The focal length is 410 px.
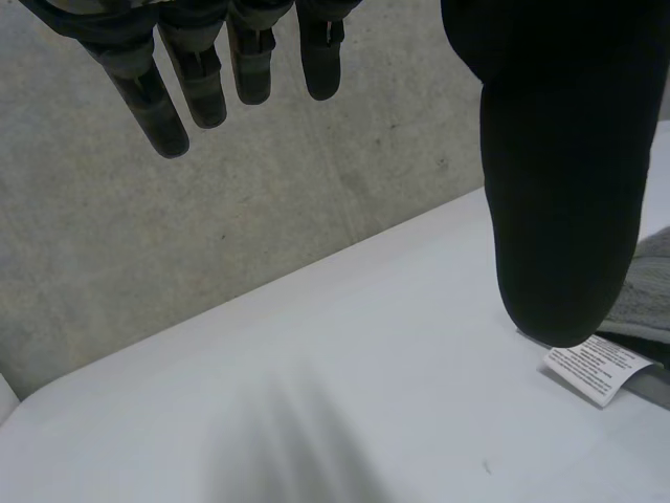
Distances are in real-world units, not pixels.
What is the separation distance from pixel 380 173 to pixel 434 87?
18.8 centimetres

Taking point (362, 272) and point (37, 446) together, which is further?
point (362, 272)

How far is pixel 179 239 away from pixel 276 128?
234 mm

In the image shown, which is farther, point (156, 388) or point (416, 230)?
point (416, 230)

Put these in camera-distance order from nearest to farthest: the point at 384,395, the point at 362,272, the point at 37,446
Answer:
the point at 384,395
the point at 37,446
the point at 362,272

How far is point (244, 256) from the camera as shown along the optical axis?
0.674 m

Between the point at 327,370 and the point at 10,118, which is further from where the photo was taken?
the point at 10,118

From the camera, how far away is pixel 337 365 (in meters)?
0.372

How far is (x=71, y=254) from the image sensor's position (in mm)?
591

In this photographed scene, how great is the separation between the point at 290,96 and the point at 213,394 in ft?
1.543

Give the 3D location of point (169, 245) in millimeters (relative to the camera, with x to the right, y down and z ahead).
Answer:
(-258, -14, 633)

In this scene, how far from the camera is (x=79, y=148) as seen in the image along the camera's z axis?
0.574m

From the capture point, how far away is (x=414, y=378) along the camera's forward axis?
0.314 meters

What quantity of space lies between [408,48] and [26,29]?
566 mm

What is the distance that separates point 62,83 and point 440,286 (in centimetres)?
56.7

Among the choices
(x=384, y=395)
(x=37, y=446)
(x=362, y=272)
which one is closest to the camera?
(x=384, y=395)

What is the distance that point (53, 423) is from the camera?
0.469 meters

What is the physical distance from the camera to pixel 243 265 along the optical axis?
0.676 metres

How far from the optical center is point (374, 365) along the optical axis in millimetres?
350

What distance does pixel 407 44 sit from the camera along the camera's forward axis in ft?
2.340

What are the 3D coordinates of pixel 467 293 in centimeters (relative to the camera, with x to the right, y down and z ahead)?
(13.0, 3.8, 40.5)

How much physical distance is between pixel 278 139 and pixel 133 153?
0.716ft

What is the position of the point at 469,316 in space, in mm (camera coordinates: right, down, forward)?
(119, 55, 365)
